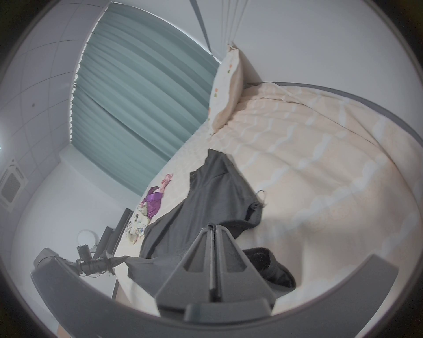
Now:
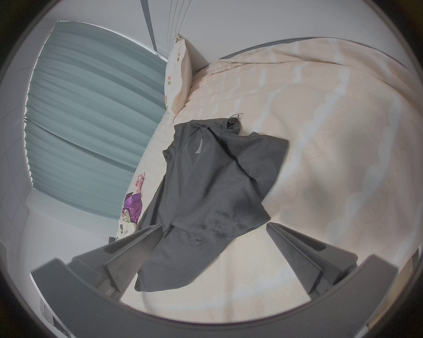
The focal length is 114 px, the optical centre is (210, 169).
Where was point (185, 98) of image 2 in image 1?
[229, 115]
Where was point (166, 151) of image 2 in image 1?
[193, 173]
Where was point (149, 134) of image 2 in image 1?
[190, 131]
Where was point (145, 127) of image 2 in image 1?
[188, 122]
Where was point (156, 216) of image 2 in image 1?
[166, 231]
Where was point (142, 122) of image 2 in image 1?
[186, 118]
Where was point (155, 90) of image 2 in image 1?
[204, 90]
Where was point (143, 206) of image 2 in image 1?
[160, 209]
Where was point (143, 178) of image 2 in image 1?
[170, 180]
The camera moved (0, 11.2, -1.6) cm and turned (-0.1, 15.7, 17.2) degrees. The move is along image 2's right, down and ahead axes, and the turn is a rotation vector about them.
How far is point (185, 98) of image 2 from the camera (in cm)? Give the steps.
Same point in image 1: (229, 115)
Lens distortion: too large to triangulate
Depth by eye ≈ 52.5 cm
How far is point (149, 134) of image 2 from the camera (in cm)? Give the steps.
Same point in image 1: (190, 131)
Lens distortion: too large to triangulate
Depth by eye ≈ 145.0 cm
